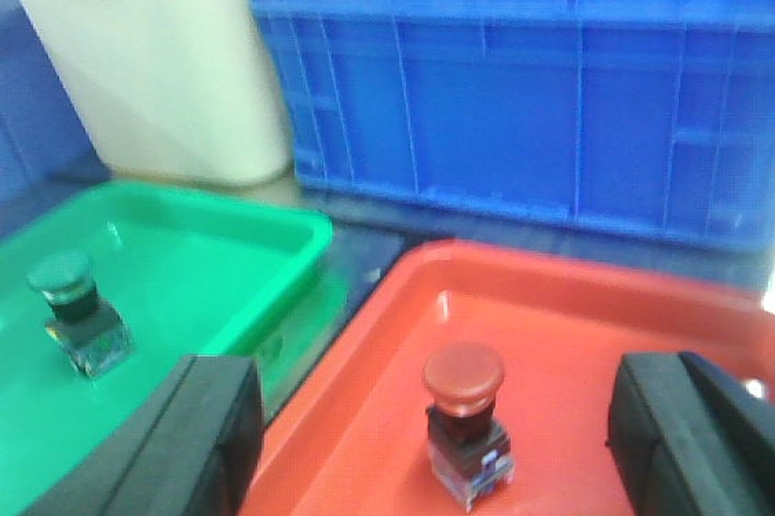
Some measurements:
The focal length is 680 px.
How big is the red button along its longest side? around 7.8 cm
Would a 1.6 cm slot accommodate the red button widthwise? no
